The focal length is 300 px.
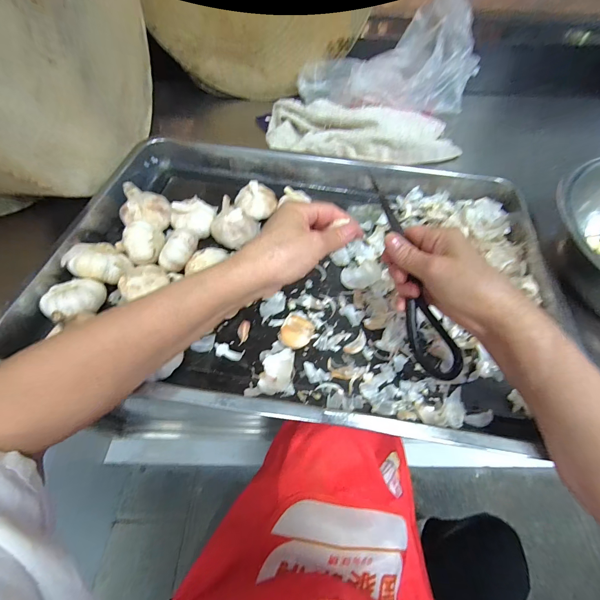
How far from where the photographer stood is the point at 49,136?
0.348 m

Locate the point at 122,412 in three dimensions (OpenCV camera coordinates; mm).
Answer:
(-507, 326, 898)

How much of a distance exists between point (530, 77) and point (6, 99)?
2.247m

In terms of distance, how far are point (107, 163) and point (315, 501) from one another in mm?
533

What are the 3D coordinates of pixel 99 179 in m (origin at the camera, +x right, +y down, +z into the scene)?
(-0.275, -0.167, 0.428)

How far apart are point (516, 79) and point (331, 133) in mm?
1906

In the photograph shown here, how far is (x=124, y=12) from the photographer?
46.2 centimetres

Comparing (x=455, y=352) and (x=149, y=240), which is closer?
(x=455, y=352)

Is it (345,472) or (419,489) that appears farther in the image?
(419,489)

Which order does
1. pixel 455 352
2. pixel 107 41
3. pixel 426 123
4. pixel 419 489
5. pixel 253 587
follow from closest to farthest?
1. pixel 455 352
2. pixel 253 587
3. pixel 107 41
4. pixel 426 123
5. pixel 419 489

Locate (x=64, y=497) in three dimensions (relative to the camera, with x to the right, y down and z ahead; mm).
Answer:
(-580, 490, 781)

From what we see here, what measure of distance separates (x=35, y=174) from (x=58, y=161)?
43mm

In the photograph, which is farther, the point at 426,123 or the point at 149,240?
the point at 426,123

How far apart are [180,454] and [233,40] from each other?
3.373 ft

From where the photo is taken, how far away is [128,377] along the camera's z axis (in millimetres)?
234

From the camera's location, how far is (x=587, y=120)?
1.059 m

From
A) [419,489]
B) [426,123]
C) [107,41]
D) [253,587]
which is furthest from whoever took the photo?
[419,489]

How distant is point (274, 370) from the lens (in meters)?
0.324

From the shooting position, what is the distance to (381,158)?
0.517m

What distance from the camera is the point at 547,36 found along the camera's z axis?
1.379m

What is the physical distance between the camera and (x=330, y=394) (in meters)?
0.314

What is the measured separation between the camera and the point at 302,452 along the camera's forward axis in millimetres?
382

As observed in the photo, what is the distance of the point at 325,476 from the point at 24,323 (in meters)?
0.378
